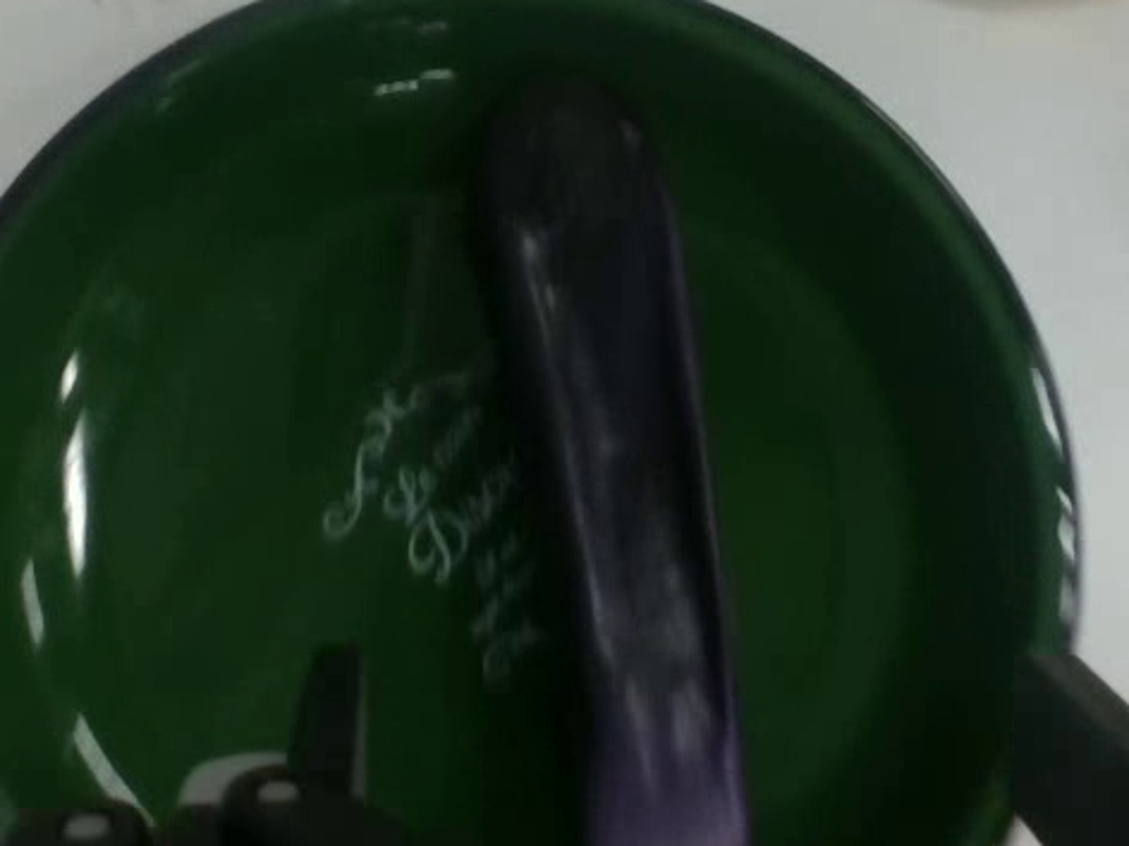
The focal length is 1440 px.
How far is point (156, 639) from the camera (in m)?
0.29
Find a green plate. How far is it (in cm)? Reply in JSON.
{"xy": [154, 567], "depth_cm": 29.8}
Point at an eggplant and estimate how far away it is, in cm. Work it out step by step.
Position in the image: (613, 567)
Edges: (555, 511), (709, 486)
Apparent size = sqrt((709 - 555)^2 + (511 - 486)^2) = 156 px
Real size ≈ 3.1 cm
Depth = focal length * real size / apparent size = 1440 * 3.1 / 156 = 28.6 cm
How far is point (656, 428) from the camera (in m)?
0.28
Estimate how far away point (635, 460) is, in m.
0.28
